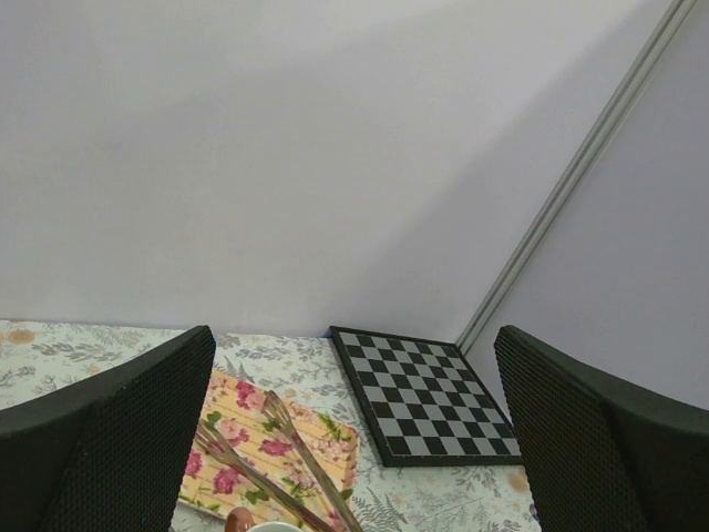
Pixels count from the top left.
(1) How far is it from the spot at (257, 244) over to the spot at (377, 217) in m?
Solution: 0.209 m
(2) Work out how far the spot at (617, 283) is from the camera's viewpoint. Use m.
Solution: 0.864 m
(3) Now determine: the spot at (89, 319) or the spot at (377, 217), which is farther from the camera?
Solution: The spot at (377, 217)
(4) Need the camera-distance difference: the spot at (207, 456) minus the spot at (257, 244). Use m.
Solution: -0.162 m
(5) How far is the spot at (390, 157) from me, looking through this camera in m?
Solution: 0.761 m
